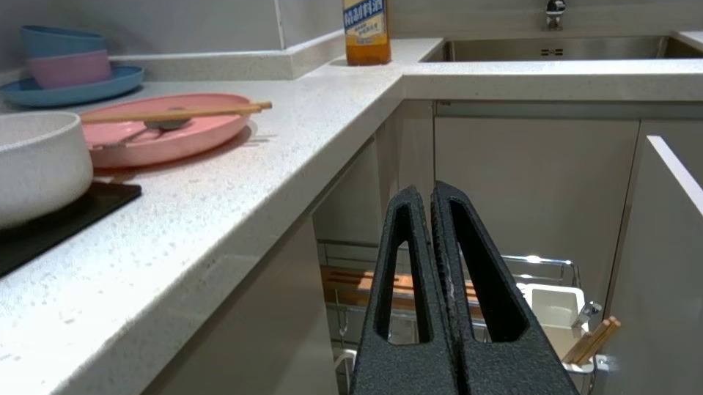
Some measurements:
What depth does the camera see the caddy at (x=556, y=306) at? Answer: In camera coordinates, the caddy at (x=556, y=306) has a depth of 0.65 m.
Is pixel (x=547, y=26) nearer the camera than pixel (x=269, y=98), or is it the reverse? Answer: Measured from the camera, the closer of pixel (x=547, y=26) and pixel (x=269, y=98) is pixel (x=269, y=98).
Can you tell me whether pixel (x=627, y=9) or pixel (x=698, y=107) is closer to the camera? Answer: Depth-wise, of pixel (x=627, y=9) and pixel (x=698, y=107), the nearer is pixel (x=698, y=107).
please estimate depth for pixel (x=534, y=26) Answer: The range from the camera to pixel (x=534, y=26) is 1.16 m.
Between pixel (x=125, y=304) and pixel (x=512, y=20), which is at greater depth? Answer: When pixel (x=125, y=304) and pixel (x=512, y=20) are compared by camera distance, the farther is pixel (x=512, y=20).
